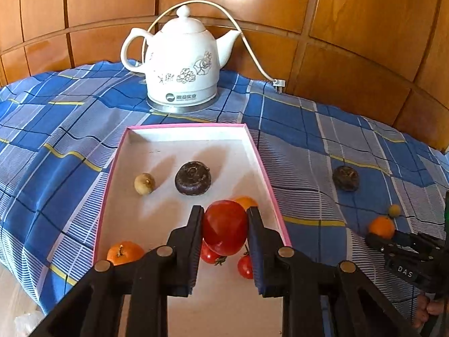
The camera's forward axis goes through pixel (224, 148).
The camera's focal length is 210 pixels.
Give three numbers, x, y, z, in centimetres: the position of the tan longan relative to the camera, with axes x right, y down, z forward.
(-9.2, 3.0, 22.7)
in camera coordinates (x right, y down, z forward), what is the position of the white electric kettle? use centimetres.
(-7.2, -14.9, 32.9)
